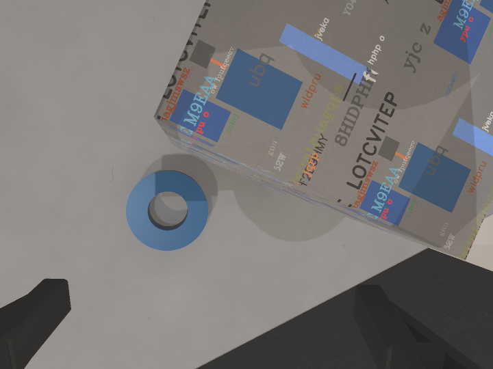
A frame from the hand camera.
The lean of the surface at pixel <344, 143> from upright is 90 degrees.
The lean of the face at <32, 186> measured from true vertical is 90 degrees.
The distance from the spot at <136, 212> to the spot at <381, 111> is 9.3 inches.
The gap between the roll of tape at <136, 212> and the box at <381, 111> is 0.7 inches.
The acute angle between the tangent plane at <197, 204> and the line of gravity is 90 degrees.
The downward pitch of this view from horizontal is 79 degrees.
